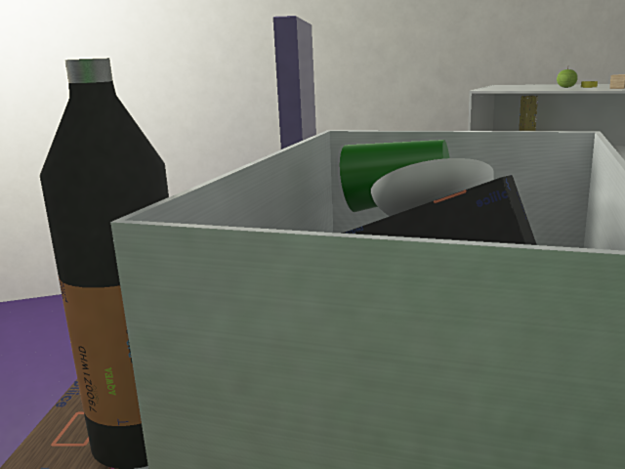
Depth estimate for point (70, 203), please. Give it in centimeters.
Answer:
Close to 40.1 cm.
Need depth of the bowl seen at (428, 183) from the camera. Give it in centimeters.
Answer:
It's 48.0 cm away.
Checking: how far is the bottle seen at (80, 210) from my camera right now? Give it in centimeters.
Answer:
Estimated at 40.1 cm.
